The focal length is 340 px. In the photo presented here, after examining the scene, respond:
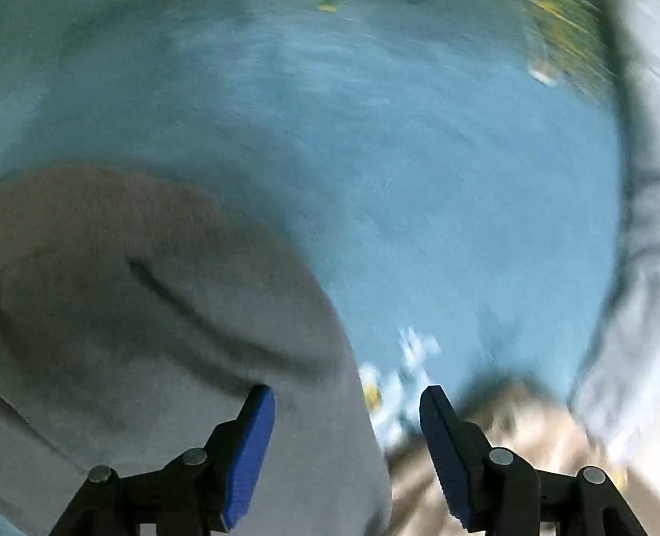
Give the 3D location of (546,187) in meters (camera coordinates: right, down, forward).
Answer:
(0.173, -0.071, 0.224)

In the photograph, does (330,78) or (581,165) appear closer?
(330,78)

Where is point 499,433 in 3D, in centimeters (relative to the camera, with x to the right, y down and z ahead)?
(14.1, 13.5, 22.6)

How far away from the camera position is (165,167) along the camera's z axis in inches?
5.67

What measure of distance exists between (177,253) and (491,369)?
0.251 m

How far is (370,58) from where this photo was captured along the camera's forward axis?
6.45 inches

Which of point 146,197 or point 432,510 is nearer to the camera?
point 146,197

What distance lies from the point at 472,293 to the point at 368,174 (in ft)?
0.378

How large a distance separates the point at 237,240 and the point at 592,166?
322 millimetres

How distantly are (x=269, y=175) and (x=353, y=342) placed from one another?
10.9cm

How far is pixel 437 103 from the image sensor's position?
0.599 feet

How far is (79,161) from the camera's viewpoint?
0.124 metres

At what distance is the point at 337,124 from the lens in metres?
0.168

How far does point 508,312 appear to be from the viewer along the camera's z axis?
0.797 feet

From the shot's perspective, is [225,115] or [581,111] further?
[581,111]

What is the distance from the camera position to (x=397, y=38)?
16.4 centimetres

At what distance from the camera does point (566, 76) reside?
0.205 metres

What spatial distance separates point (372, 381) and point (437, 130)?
0.168 metres

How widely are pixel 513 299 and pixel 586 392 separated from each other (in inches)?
9.95

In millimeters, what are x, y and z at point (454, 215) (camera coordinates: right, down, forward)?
(79, -35, 201)

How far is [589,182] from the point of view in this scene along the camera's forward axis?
242mm
